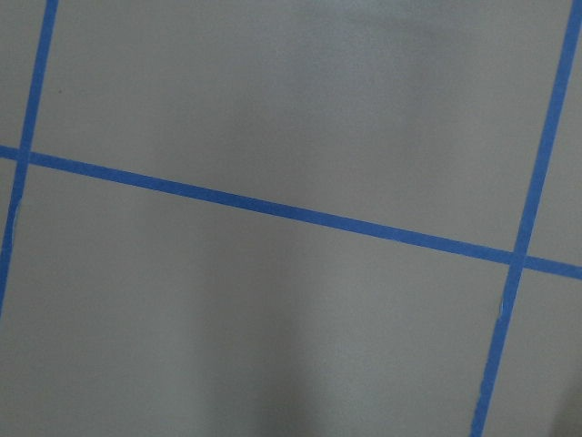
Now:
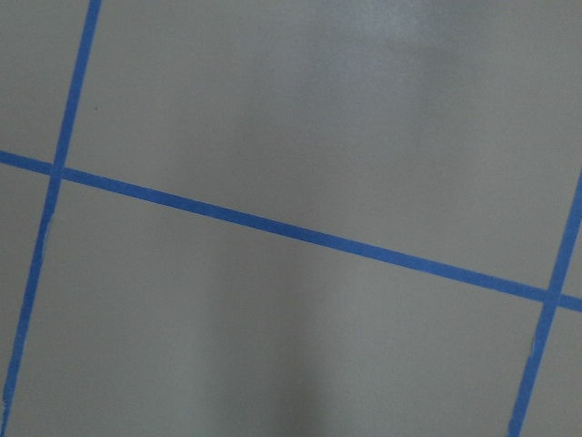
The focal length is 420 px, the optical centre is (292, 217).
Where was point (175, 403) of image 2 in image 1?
[156, 383]
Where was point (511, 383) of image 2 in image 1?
[482, 344]
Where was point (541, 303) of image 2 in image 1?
[507, 265]
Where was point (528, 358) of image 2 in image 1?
[498, 319]
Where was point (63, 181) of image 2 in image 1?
[30, 166]
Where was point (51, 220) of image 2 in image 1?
[21, 206]
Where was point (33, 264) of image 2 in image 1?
[4, 252]
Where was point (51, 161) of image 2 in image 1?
[16, 146]
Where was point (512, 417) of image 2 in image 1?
[485, 377]
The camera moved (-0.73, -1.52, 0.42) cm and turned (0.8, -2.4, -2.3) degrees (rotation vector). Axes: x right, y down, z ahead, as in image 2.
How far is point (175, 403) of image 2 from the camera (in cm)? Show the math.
In image 1: (156, 383)
Lens distortion: small
Without the rotation = (156, 383) rotated by (-0.8, 2.4, 2.3) degrees = (168, 382)
Parallax in y = 382 - 403 = -21 px
Pixels from centre = 382 - 217 = 165 px
Depth = (focal length × move down - pixels from centre × move ahead) / parallax = (420 × (-1.52) - 165 × 0.42) / (-21) = (-638.4 - 69.3) / (-21) = -707.7 / (-21) = 33.7 cm
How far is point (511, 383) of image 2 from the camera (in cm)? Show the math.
In image 1: (482, 344)
Lens distortion: small
Without the rotation = (482, 344) rotated by (-0.8, 2.4, 2.3) degrees = (499, 361)
Parallax in y = 361 - 383 = -22 px
Pixels from centre = 361 - 217 = 144 px
Depth = (focal length × move down - pixels from centre × move ahead) / parallax = (420 × (-1.52) - 144 × 0.42) / (-22) = (-638.4 - 60.48) / (-22) = -698.88 / (-22) = 31.8 cm
